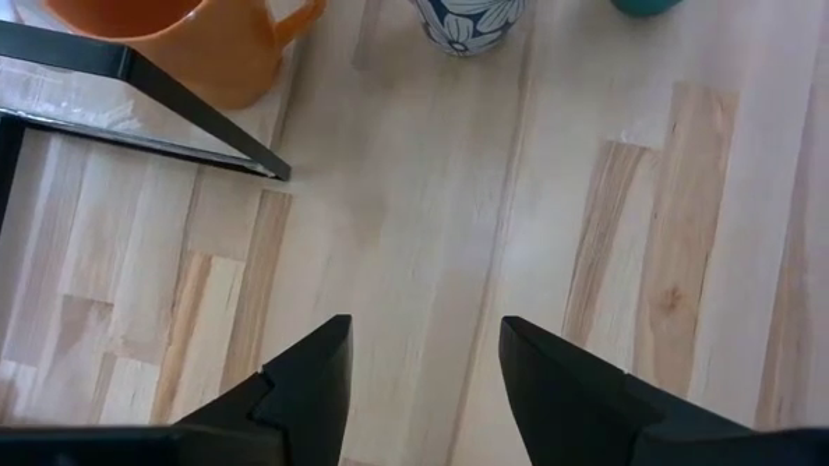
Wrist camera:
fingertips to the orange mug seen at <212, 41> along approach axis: 12.0cm
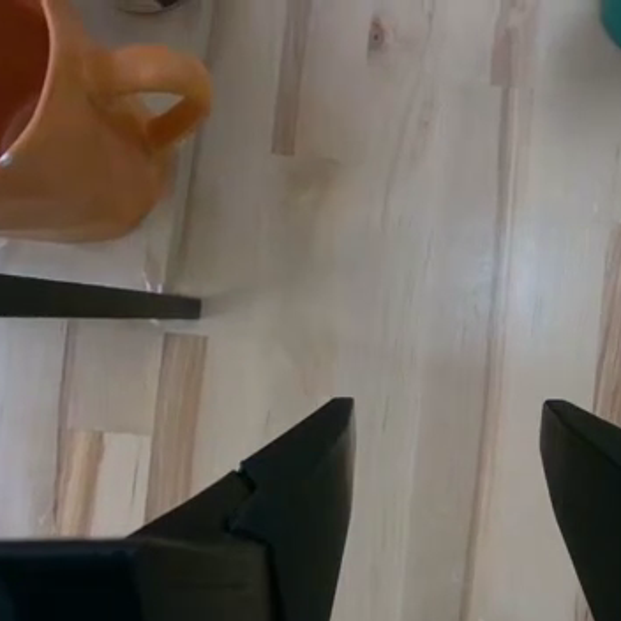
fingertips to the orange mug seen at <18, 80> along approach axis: 15.1cm
